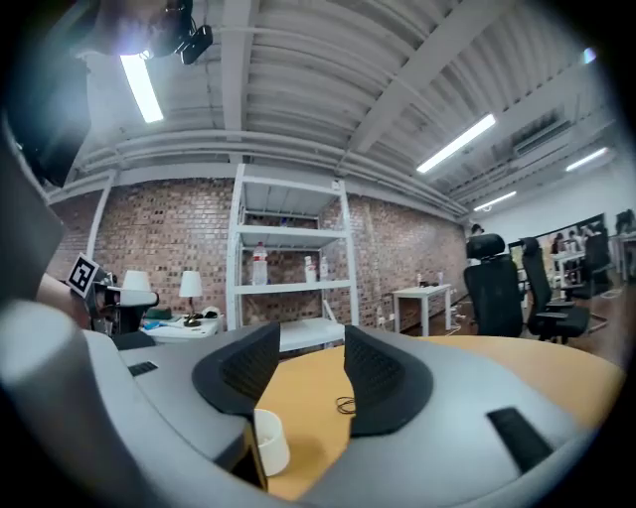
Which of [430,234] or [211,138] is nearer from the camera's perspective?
[211,138]

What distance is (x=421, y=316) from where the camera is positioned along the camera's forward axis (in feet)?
7.205

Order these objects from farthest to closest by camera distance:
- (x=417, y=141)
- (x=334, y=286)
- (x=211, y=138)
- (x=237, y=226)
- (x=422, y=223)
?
(x=422, y=223) → (x=417, y=141) → (x=211, y=138) → (x=334, y=286) → (x=237, y=226)

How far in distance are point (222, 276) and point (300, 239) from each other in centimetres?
93.2

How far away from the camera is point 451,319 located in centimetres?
194.5

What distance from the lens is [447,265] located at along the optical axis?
277.0 centimetres

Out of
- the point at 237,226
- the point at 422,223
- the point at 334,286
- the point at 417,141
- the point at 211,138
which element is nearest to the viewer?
the point at 237,226

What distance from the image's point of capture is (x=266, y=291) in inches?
37.10

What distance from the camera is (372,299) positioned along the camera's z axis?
6.387ft

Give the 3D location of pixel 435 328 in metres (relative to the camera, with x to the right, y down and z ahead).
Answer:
(1.862, 1.186, 1.863)

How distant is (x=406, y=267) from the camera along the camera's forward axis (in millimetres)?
2281

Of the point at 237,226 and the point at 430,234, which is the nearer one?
the point at 237,226

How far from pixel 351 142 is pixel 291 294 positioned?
2.089m

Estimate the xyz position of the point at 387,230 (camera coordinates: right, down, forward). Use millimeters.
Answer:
(1114, -371, 2267)

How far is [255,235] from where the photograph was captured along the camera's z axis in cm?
108.2

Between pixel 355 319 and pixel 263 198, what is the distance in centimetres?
135.9

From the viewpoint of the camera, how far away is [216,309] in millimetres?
1129

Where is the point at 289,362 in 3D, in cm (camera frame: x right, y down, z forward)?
(-10.4, 40.9, 48.7)

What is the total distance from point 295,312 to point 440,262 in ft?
10.168

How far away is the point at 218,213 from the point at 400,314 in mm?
2834

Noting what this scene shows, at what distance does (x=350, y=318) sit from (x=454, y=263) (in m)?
3.186

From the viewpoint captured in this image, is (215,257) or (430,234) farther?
(430,234)

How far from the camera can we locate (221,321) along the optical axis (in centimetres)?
108.1
